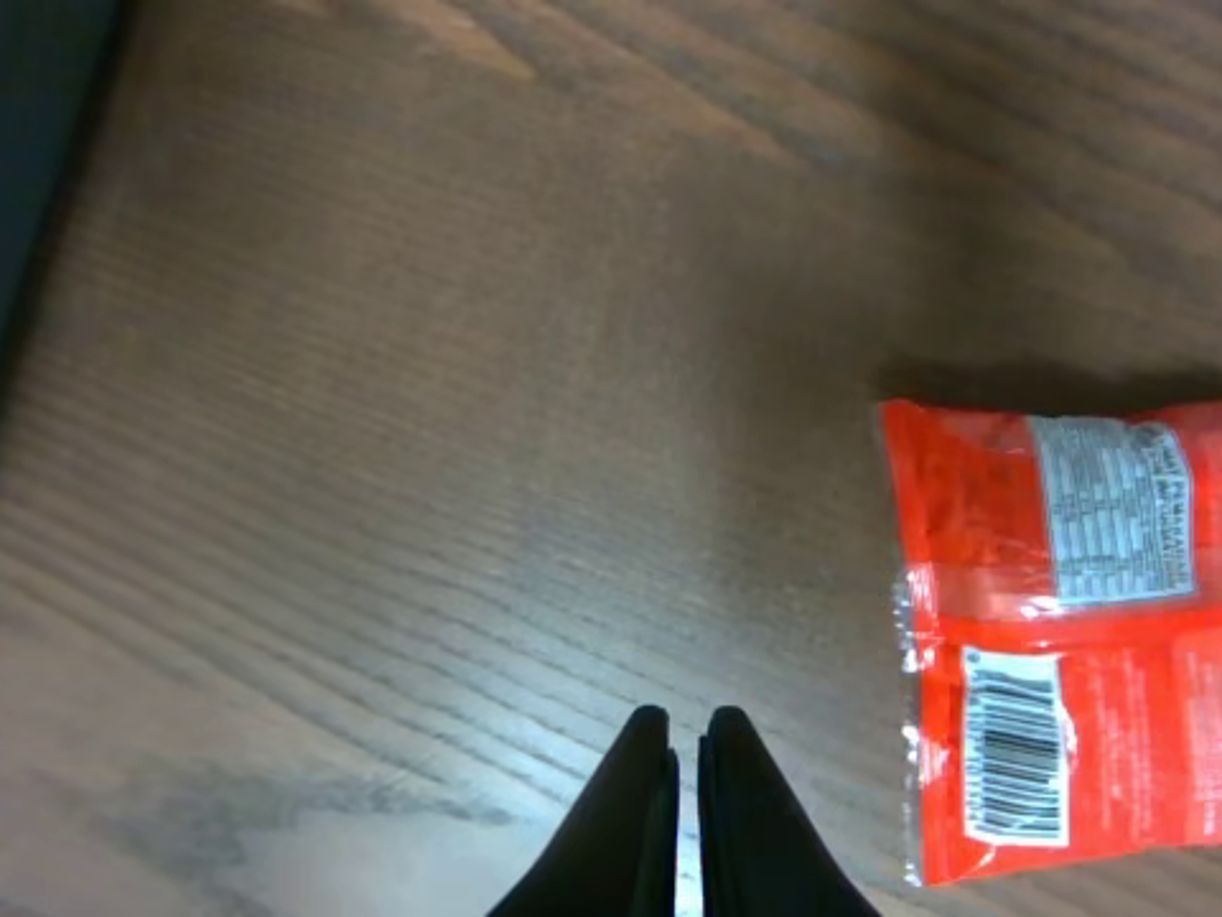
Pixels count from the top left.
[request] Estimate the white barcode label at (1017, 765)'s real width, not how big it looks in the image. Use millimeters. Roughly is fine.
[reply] 20 mm
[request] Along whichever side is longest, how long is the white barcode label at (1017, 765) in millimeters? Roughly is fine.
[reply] 42 mm
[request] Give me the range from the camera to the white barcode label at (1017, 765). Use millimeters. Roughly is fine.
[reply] 180 mm
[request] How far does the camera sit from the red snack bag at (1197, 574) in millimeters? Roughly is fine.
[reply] 174 mm
